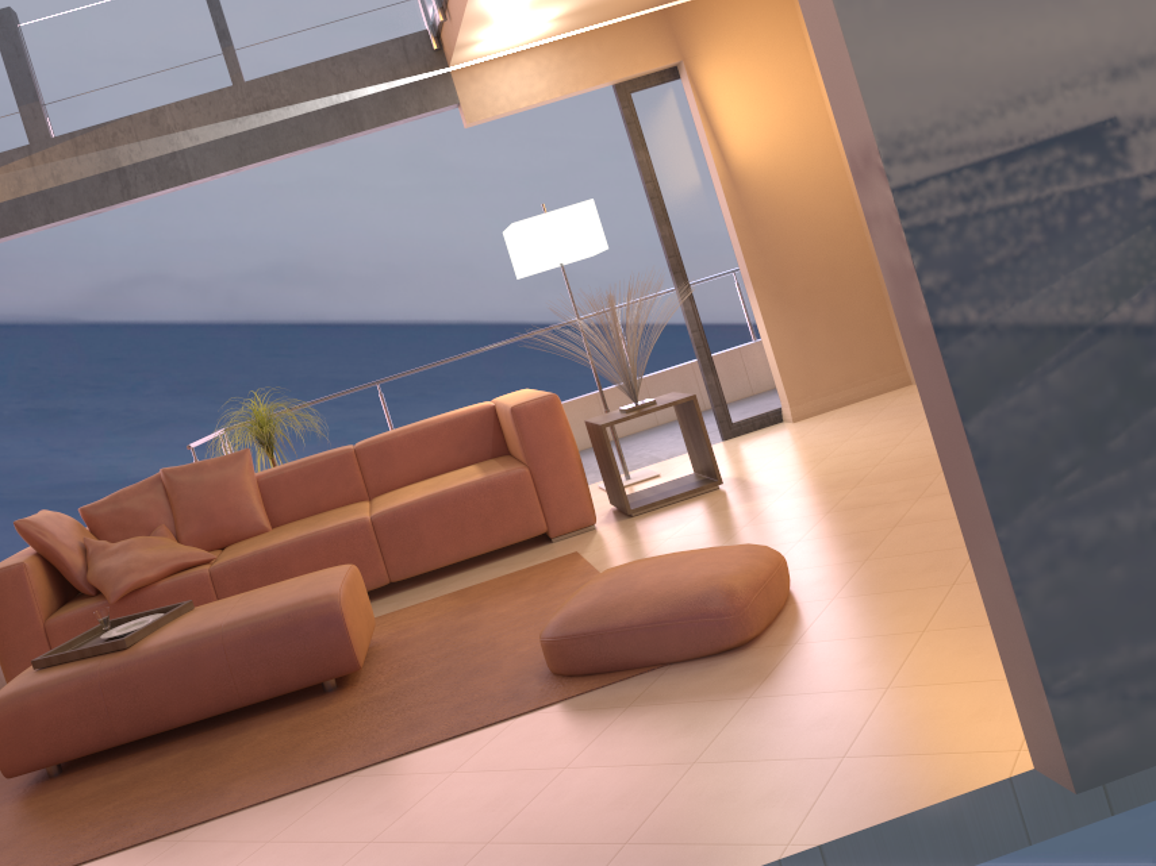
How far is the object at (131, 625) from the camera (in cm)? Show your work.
Edge pixels: (101, 639), (161, 613)
Real span ≈ 24.1 cm
Apparent span = √((161 - 101)² + (639 - 613)²) = 65 px
Focal length ≈ 1200 px
Distance = focal length · real span / apparent span = 1200 · 24.1 / 65 = 444.9 cm
